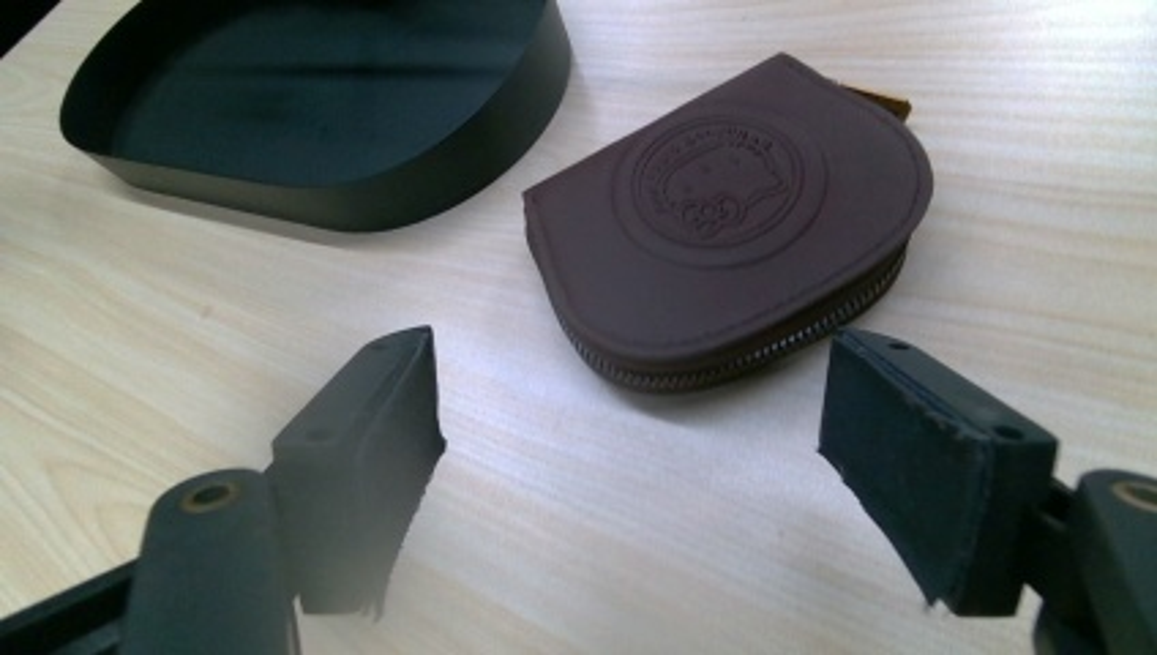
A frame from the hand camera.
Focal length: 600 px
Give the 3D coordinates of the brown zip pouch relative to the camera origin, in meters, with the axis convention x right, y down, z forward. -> (0.038, -0.025, 0.161)
